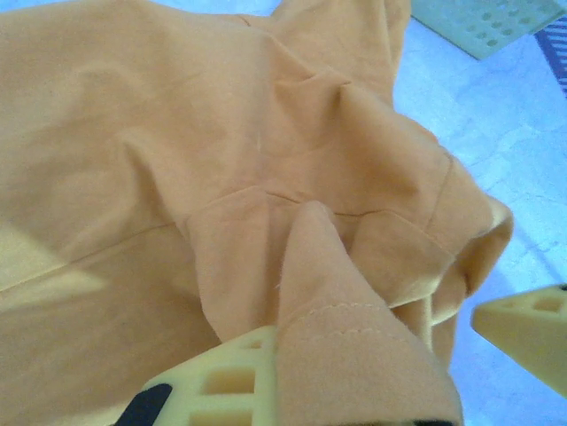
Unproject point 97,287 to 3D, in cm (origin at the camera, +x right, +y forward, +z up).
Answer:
(-7.9, 15.0, -3.2)

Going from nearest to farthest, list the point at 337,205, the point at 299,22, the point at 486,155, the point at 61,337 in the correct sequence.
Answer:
the point at 61,337 < the point at 337,205 < the point at 299,22 < the point at 486,155

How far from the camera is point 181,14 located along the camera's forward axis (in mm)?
167

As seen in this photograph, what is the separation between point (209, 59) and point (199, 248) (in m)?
0.090

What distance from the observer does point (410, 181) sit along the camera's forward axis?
0.155m

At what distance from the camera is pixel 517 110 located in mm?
367

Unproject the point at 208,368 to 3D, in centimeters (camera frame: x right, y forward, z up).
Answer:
(-1.4, 7.1, -3.2)

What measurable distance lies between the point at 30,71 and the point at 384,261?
0.556ft

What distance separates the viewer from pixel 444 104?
0.316 meters

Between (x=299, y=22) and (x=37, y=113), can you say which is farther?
(x=299, y=22)

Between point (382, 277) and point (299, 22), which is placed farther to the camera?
point (299, 22)

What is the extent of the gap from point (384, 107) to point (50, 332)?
0.615 ft

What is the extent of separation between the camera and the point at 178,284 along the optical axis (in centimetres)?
16.4

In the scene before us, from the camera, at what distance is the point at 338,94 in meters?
0.205

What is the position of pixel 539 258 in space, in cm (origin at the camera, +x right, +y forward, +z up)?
(23.9, 31.4, -4.1)

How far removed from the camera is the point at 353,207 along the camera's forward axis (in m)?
0.181

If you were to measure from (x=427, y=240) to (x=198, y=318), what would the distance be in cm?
11.0

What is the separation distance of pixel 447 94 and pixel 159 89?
274 mm

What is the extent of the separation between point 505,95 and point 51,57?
1.332 feet

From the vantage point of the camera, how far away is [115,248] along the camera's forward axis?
0.153 m

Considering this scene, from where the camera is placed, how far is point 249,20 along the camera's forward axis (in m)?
0.228

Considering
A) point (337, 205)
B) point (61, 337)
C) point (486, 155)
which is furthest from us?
point (486, 155)

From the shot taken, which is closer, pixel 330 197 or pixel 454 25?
pixel 330 197
